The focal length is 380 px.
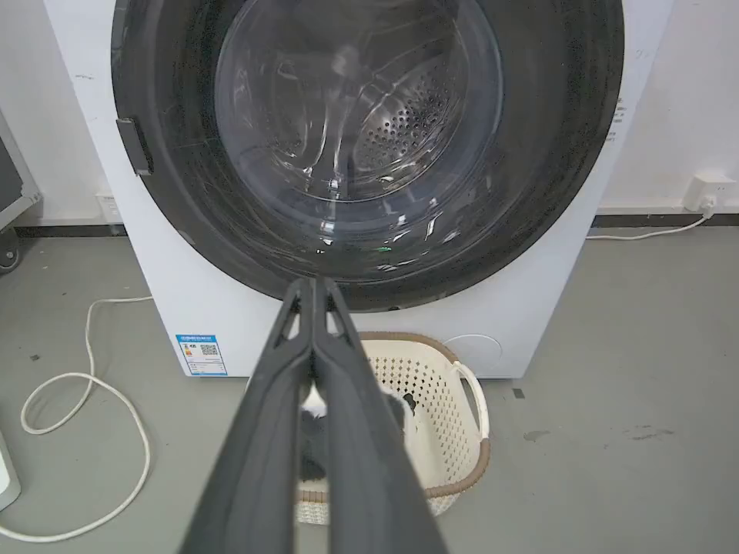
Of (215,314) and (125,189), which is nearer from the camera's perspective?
(125,189)

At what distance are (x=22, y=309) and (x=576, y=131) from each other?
117.0 centimetres

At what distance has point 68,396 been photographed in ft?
2.11

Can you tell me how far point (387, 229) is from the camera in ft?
1.63

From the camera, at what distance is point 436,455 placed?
0.57 m

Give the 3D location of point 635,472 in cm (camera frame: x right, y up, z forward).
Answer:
(40.0, -29.5, 60.2)

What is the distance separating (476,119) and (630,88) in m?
0.15

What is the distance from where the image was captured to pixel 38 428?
1.942 feet

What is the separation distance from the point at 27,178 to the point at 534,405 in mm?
1361

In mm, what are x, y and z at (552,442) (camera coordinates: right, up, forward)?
(290, -265, 633)

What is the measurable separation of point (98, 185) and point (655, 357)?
1402 millimetres

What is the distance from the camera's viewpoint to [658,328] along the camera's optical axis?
33.04 inches

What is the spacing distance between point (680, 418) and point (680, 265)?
50.0cm

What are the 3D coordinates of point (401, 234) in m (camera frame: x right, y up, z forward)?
(0.040, 0.054, 0.485)

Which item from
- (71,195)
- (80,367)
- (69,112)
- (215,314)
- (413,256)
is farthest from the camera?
(71,195)

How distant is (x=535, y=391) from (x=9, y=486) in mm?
874

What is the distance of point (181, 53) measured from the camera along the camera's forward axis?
1.103 feet

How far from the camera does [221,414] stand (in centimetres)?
63.4

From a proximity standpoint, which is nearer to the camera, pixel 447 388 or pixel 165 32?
pixel 165 32

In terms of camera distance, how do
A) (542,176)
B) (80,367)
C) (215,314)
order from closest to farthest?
(542,176), (215,314), (80,367)

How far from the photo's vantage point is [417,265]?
18.56 inches

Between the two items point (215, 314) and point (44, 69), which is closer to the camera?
point (215, 314)

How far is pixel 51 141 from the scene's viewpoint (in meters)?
0.89
